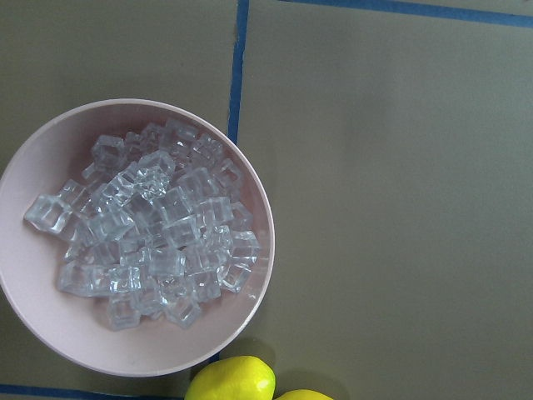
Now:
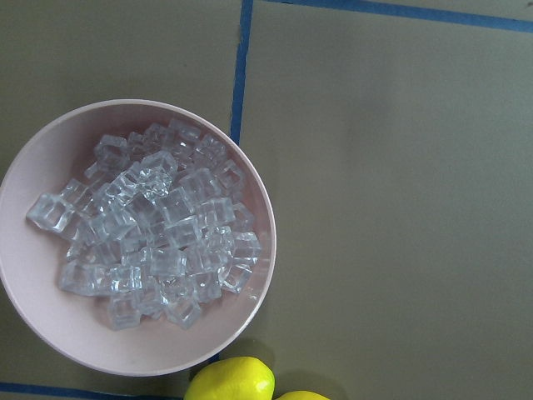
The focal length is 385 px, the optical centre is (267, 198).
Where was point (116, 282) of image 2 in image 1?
[114, 282]
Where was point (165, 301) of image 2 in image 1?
[164, 301]
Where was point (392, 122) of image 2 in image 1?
[391, 119]
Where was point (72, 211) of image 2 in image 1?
[70, 212]
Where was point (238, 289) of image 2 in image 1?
[237, 288]
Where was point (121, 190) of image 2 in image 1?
[118, 190]
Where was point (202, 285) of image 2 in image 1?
[201, 285]
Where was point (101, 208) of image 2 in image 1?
[99, 209]
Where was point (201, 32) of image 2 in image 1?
[198, 31]
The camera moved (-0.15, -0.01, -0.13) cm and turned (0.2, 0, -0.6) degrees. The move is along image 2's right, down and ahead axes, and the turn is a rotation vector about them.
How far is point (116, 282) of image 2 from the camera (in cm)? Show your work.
Match in image 1: (114, 282)
Lens distortion: small
Corrected for the turn = (114, 282) rotated by (-0.2, 0, 0.6) degrees = (113, 282)
Shift in x = 113 - 116 = -3 px, too small to triangulate
Depth ≈ 31.4 cm
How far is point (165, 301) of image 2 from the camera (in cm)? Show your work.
Match in image 1: (164, 301)
Lens distortion: small
Corrected for the turn = (164, 301) rotated by (-0.2, 0, 0.6) degrees = (163, 301)
Shift in x = 163 - 165 = -2 px, too small to triangulate
Depth ≈ 32.6 cm
